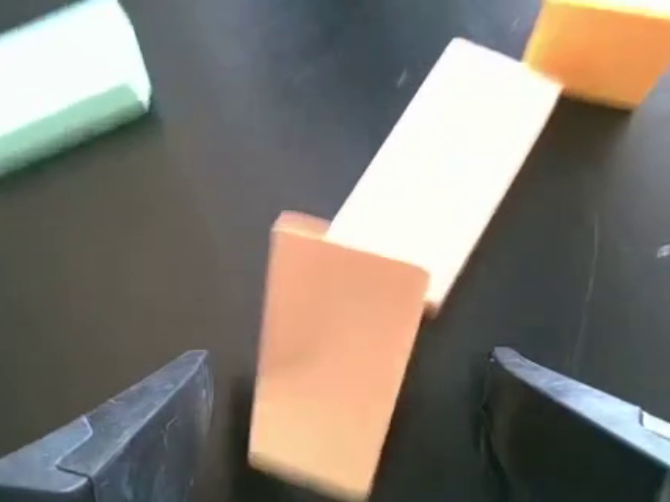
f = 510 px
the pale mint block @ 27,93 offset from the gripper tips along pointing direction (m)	0.06
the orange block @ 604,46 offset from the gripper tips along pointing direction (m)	0.03
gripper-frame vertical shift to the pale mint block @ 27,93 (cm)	6 up
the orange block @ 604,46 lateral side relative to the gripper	right
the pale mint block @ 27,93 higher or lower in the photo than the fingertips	higher
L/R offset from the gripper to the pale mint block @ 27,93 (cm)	9 to the left
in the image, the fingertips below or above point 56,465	above
